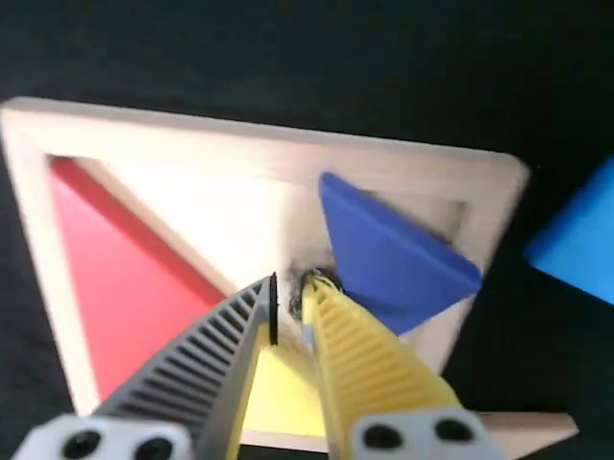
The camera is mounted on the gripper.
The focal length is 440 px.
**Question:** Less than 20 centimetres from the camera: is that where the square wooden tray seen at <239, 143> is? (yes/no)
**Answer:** Yes.

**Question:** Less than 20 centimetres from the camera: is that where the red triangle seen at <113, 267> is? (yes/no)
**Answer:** Yes.

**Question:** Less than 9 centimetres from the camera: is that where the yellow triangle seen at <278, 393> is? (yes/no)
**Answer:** No.

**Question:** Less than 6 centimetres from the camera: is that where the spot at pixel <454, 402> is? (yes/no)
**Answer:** No.

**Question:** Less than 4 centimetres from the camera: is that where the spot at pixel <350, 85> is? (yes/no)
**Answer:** No.

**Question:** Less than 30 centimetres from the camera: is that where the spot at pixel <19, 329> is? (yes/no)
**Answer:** Yes.

